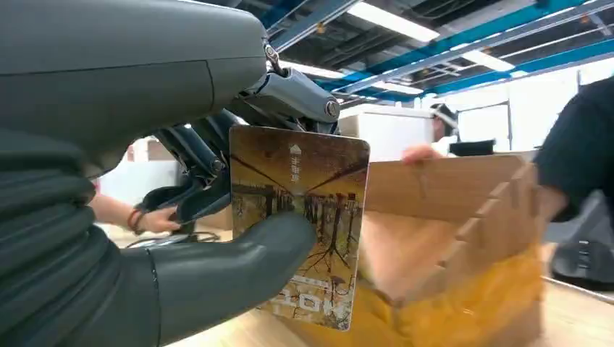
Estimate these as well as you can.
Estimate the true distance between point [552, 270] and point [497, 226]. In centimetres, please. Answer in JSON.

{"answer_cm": 21.3}

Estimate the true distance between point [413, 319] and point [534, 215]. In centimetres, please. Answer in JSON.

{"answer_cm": 14.8}

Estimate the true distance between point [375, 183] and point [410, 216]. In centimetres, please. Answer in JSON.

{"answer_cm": 6.4}

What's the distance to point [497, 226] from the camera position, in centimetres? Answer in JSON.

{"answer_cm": 20.5}

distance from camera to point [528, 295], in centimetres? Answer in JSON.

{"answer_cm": 22.5}

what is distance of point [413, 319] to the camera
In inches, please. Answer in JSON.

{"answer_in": 6.2}

